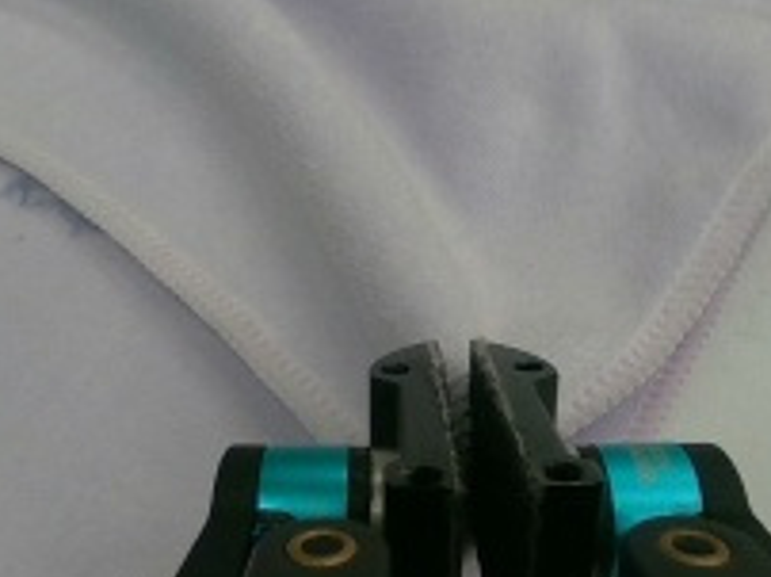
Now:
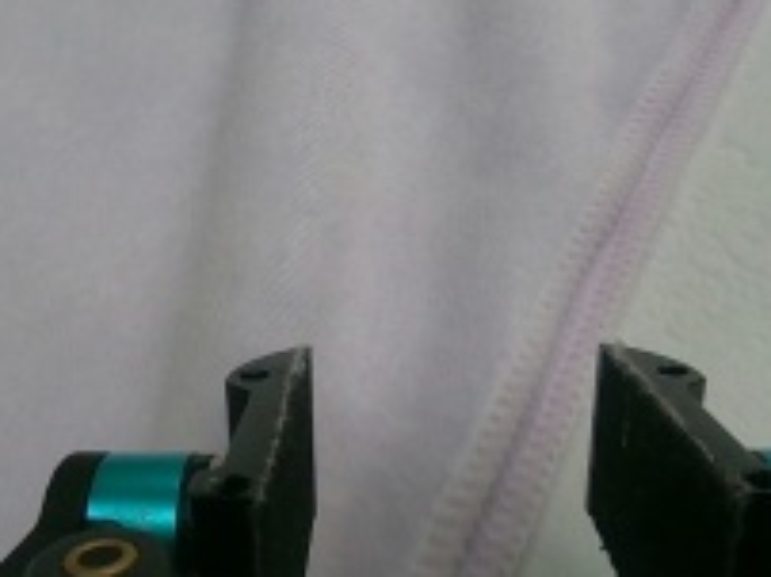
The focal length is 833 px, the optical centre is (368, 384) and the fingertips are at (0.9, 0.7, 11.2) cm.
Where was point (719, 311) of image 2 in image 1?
out of view
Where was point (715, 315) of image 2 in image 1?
out of view
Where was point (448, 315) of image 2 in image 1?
[584, 301]
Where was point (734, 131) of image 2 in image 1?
out of view
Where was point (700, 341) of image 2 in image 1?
out of view
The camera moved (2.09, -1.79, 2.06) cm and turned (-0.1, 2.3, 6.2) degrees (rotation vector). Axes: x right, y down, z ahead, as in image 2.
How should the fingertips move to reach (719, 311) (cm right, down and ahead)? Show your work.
Match in image 1: out of view, so can't triangulate
Depth by eye ≈ 13.6 cm
Right of the camera = (x - centre x) × depth / focal length = (719 - 368) × 13.6 / 833 = 5.7 cm
Down from the camera = (y - centre y) × depth / focal length = (311 - 384) × 13.6 / 833 = -1.2 cm
Offset = (right, down, depth) - fingertips = (5.7, -1.2, 13.6) - (0.9, 0.7, 11.2) = (4.8, -1.9, 2.4) cm
Between the fingers? no
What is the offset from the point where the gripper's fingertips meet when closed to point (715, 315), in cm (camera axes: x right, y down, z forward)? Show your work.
Match in image 1: out of view, so can't triangulate
Depth by eye ≈ 13.6 cm
Right of the camera = (x - centre x) × depth / focal length = (715 - 368) × 13.6 / 833 = 5.7 cm
Down from the camera = (y - centre y) × depth / focal length = (315 - 384) × 13.6 / 833 = -1.1 cm
Offset = (right, down, depth) - fingertips = (5.7, -1.1, 13.6) - (0.9, 0.7, 11.2) = (4.8, -1.8, 2.4) cm
Between the fingers? no
